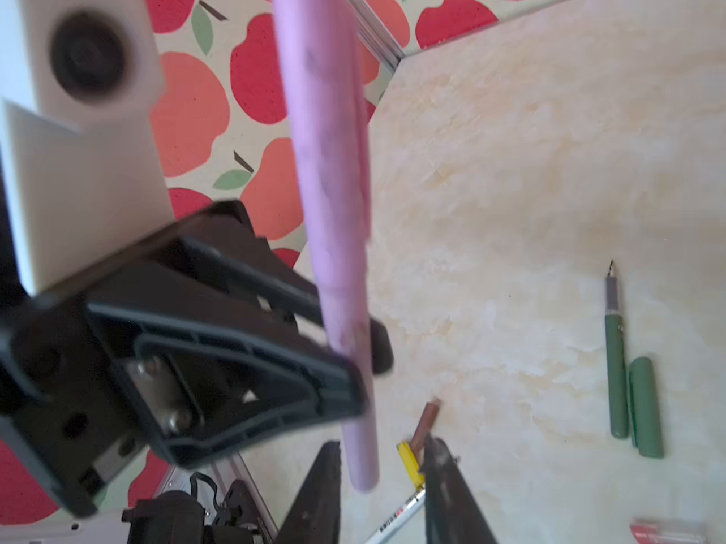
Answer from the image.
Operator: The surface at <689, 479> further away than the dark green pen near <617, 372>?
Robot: No.
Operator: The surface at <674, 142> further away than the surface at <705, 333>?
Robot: Yes.
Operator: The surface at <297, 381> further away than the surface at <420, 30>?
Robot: No.
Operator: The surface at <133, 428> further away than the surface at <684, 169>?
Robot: No.
